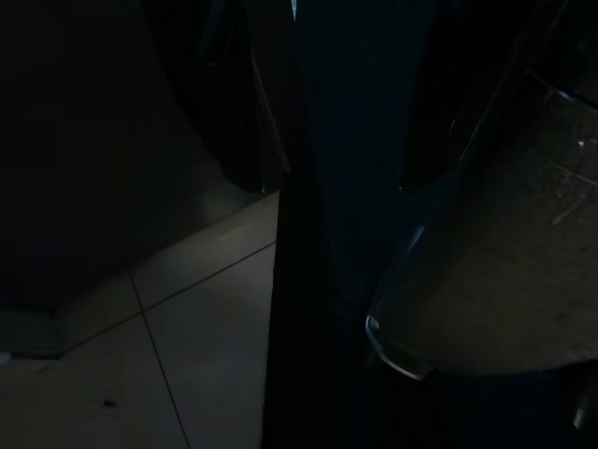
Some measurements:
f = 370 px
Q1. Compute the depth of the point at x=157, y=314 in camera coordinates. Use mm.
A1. I'd say 712 mm.

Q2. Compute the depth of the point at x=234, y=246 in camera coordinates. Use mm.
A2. I'd say 724 mm.

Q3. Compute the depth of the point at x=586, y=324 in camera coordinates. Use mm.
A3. I'd say 118 mm.

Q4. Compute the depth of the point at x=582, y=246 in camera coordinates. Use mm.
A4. I'd say 100 mm.

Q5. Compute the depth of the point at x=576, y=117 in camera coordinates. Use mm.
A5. I'd say 84 mm.

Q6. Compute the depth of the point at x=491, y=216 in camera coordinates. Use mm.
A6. I'd say 115 mm.

